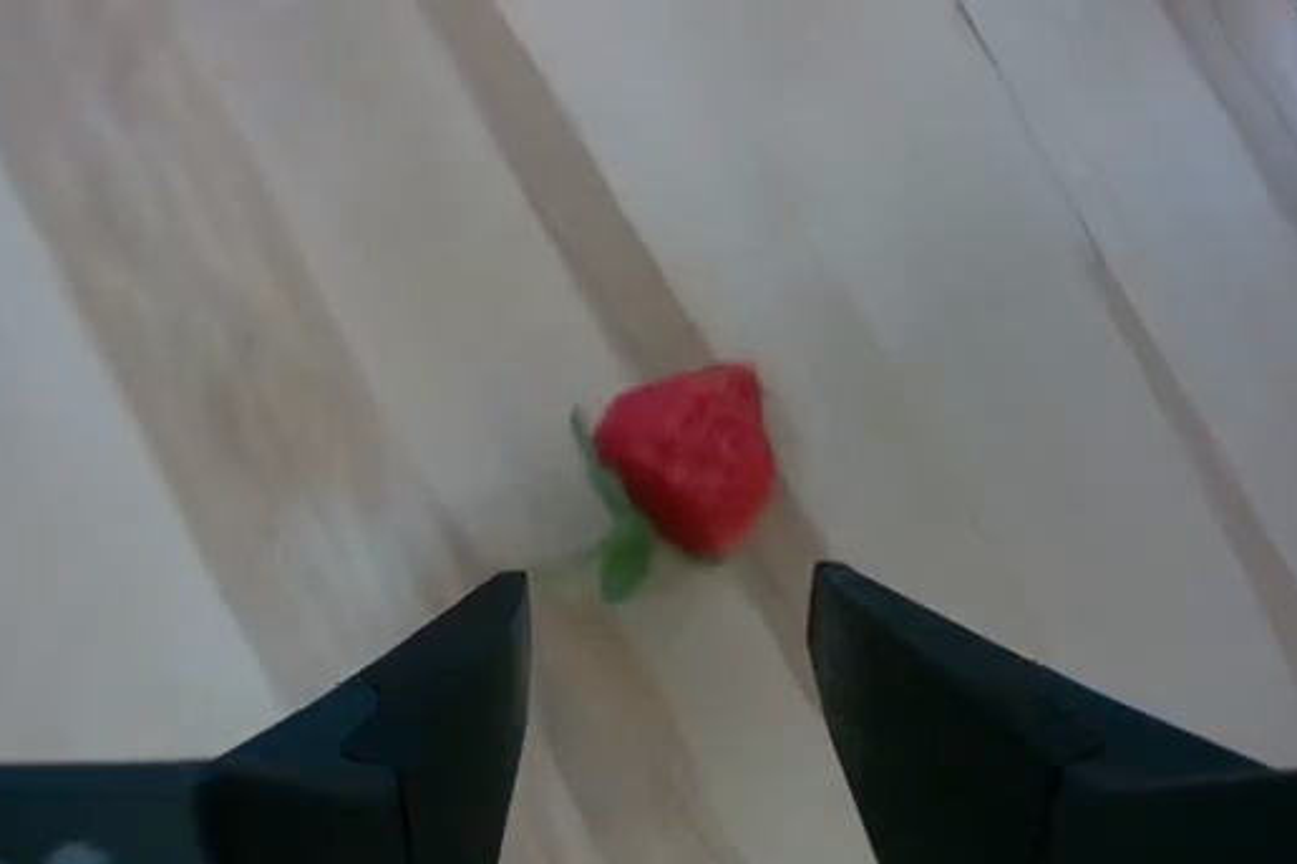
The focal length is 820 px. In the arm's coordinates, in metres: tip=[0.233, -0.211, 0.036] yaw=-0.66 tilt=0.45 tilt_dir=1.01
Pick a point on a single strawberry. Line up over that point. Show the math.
Single strawberry: pixel (688, 459)
Going straight down, the gripper lands at: (655, 584)
Error right in the image ≈ 0.005 m
Error up in the image ≈ 0.021 m
Image right, in the arm's axes = (cos(yaw), sin(yaw)) = (cos(-0.66), sin(-0.66)) = (0.790, -0.613)
Image up, in the arm's axes = (-sin(yaw), cos(yaw)) = (0.613, 0.790)
Move = error right × image right + error up × image up = 0.005 × (0.790, -0.613) + 0.021 × (0.613, 0.790) = (0.017, 0.014) m
New position = tip + move = (0.233, -0.211) + (0.017, 0.014) = (0.250, -0.197) m
Distance to move = √(0.017² + 0.014²) = 0.022 m
Lined up before the move (within 0.02 m)? 0.022 ≥ 0.02, so no
